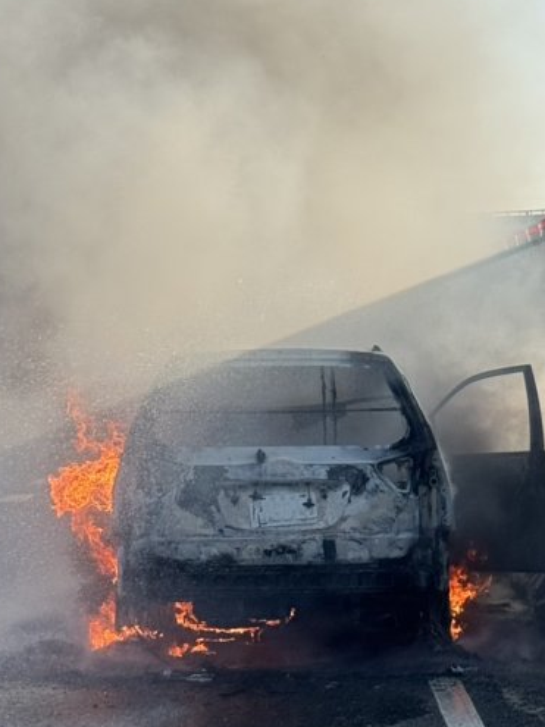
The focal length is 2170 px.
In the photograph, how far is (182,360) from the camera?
11.0m

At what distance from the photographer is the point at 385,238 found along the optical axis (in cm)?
2756

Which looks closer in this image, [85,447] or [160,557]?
[160,557]

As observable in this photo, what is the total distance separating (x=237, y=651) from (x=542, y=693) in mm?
1931

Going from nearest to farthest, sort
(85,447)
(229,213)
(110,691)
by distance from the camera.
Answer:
(110,691)
(85,447)
(229,213)

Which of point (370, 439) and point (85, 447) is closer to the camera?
point (370, 439)

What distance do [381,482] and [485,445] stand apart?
418 centimetres

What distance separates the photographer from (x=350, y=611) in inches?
398

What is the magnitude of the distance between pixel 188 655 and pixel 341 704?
5.08 ft

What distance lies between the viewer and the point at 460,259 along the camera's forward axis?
2731 centimetres

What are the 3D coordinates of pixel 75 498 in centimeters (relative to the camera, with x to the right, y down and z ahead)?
(-127, 87, 1398)

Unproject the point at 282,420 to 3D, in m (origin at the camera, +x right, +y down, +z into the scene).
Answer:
(0.05, 0.27, 10.36)

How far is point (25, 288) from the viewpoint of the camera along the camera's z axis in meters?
26.2

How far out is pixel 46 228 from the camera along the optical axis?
86.1 feet

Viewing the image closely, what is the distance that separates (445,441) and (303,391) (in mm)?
3879

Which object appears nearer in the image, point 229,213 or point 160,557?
point 160,557

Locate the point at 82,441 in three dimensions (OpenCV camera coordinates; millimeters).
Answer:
(-1299, 534, 14875)

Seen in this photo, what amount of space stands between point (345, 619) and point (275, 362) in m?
1.33

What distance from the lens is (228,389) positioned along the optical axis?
10465 mm

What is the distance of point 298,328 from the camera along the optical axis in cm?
2508

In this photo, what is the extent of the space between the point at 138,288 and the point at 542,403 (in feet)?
32.8

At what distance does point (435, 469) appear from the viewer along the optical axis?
10.3m

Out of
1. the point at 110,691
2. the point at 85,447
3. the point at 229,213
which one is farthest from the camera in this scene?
the point at 229,213
